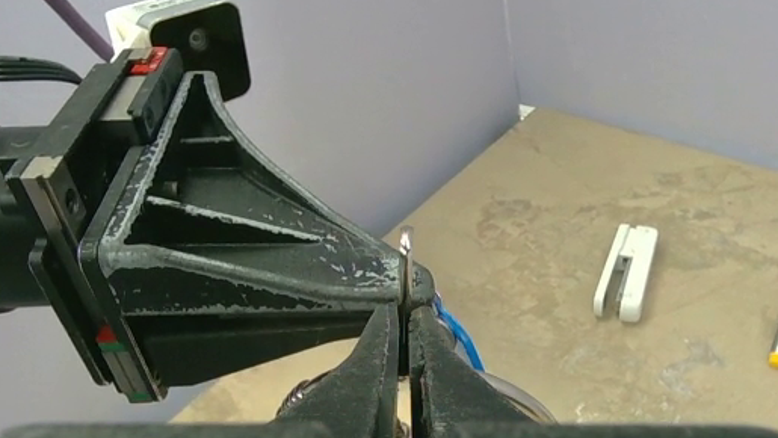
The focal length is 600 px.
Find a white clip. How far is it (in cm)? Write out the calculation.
Position in the image: (623, 281)
Edge pixels: (605, 267), (648, 276)
Size in pixels = √((648 - 605)² + (276 - 267)²) = 44 px
Actual size ≈ 3.7 cm
Depth = focal length × actual size / size in pixels = 600 × 3.7 / 44 = 50.5 cm
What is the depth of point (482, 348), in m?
0.544
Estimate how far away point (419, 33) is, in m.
0.657
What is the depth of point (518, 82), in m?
0.808
